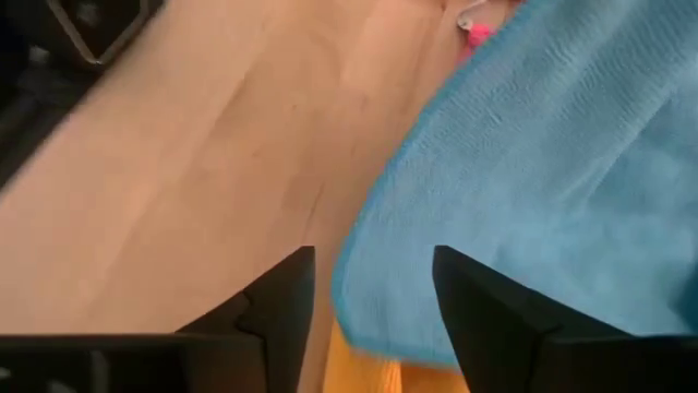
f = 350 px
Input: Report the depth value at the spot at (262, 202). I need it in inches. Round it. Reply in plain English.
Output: The spot at (262, 202) sits 7in from the camera.
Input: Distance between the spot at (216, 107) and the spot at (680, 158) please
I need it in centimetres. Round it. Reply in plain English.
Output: The distance from the spot at (216, 107) to the spot at (680, 158) is 23cm.
